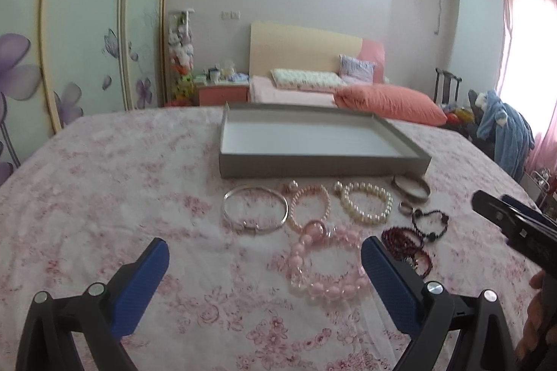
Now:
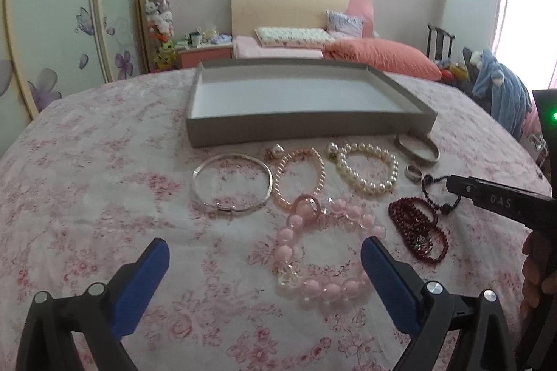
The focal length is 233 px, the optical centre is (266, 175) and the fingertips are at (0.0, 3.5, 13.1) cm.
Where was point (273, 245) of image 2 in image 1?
[288, 256]
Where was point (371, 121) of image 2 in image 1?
[372, 165]
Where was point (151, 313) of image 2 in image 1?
[183, 303]
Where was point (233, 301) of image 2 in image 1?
[254, 296]
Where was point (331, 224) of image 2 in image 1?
[333, 245]
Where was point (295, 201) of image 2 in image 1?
[306, 225]
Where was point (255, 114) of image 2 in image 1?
[277, 155]
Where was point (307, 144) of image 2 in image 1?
[318, 182]
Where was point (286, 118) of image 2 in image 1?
[301, 159]
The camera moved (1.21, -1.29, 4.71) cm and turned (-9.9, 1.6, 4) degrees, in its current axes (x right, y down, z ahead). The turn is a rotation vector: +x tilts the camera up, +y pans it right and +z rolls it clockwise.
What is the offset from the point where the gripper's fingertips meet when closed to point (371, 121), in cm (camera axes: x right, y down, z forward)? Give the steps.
In image 1: (372, 165)
Lens distortion: too large to triangulate
Depth ≈ 24.5 cm
Right of the camera ≈ 12.2 cm
Down from the camera ≈ -6.3 cm
From the fingertips = (right, down, depth) − fingertips = (12.2, -6.3, 24.5) − (0.0, 3.5, 13.1) = (12.2, -9.8, 11.4) cm
Would the fingertips close on that exact spot? no
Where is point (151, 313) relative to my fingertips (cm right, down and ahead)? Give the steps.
In image 1: (183, 303)
Lens distortion: too large to triangulate
Depth ≈ 11.4 cm
Right of the camera ≈ -7.2 cm
Down from the camera ≈ 8.7 cm
From the fingertips = (right, down, depth) − fingertips = (-7.2, 8.7, 11.4) − (0.0, 3.5, 13.1) = (-7.2, 5.2, -1.7) cm
Would the fingertips close on that exact spot? no
